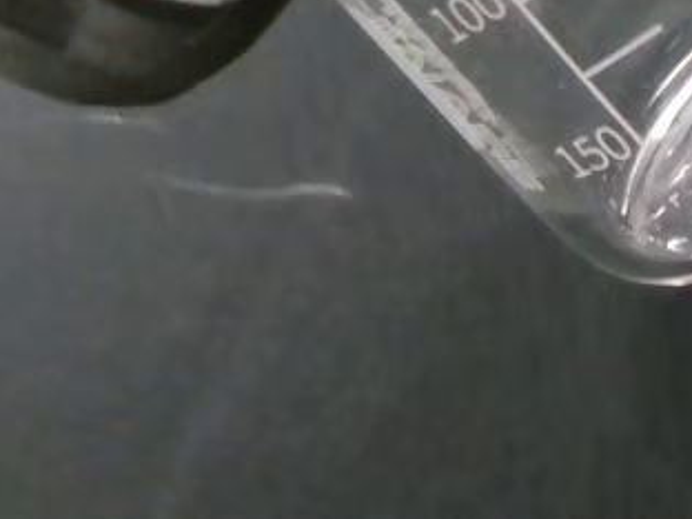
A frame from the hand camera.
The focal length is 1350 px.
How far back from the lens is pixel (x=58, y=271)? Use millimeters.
It's about 264 mm away.

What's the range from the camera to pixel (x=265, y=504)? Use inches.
The depth is 6.9 in.

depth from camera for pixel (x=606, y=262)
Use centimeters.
16.4 cm, roughly.

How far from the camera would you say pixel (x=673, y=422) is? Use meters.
That's 0.142 m.

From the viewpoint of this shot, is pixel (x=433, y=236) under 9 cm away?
No

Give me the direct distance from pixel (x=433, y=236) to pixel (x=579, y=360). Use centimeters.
Roughly 4.2 cm.

